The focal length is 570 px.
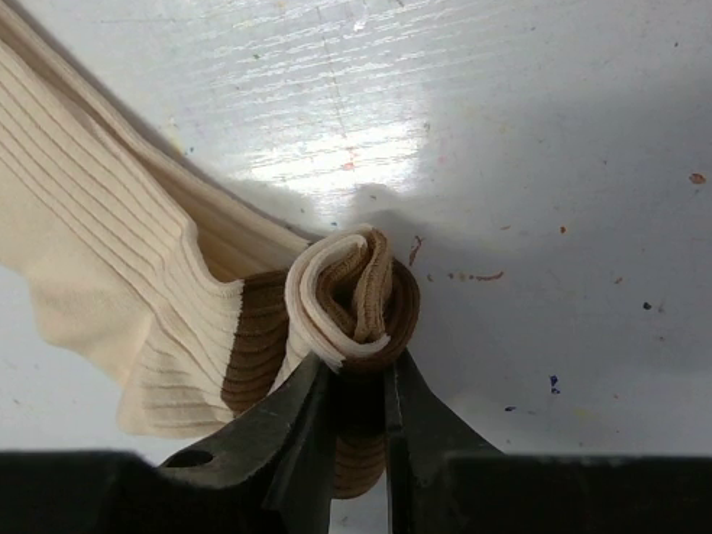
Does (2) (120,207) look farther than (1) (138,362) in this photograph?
No

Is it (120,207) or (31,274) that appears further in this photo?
(31,274)

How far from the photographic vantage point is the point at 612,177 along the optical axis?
11.4cm

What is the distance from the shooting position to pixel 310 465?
88 millimetres

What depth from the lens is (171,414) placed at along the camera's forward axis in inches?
7.14

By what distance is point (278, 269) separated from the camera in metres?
0.151

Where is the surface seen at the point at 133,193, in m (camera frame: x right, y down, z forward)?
(-0.059, -0.020, 0.154)

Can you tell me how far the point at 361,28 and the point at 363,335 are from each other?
65mm

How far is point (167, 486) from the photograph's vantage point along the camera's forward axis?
0.134 ft

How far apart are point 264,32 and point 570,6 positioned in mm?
62

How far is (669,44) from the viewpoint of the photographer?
99 millimetres

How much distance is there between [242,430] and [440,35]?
0.269ft

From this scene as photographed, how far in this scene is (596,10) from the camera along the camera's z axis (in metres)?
0.101

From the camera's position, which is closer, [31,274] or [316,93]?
[316,93]

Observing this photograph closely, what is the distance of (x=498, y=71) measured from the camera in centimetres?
11.2

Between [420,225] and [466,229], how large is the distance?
0.44 inches

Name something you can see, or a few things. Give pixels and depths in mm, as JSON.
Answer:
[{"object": "cream sock", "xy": [68, 230], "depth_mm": 169}]

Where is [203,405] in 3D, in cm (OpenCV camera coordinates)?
(-4.7, 4.3, 17.7)
